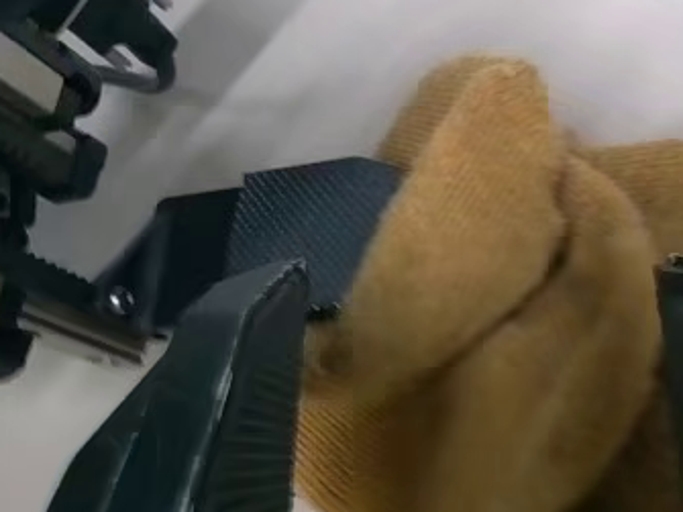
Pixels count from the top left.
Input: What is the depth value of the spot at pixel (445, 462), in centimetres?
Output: It's roughly 11.1 centimetres from the lens.
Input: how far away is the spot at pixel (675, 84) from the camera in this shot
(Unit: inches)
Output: Roughly 6.4 inches from the viewpoint.
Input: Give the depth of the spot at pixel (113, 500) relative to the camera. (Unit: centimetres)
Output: Estimated at 6.3 centimetres.
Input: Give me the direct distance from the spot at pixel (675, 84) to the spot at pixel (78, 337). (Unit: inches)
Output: Roughly 5.1 inches.
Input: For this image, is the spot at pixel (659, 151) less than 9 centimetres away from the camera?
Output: no
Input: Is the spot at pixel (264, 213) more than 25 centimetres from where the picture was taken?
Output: no
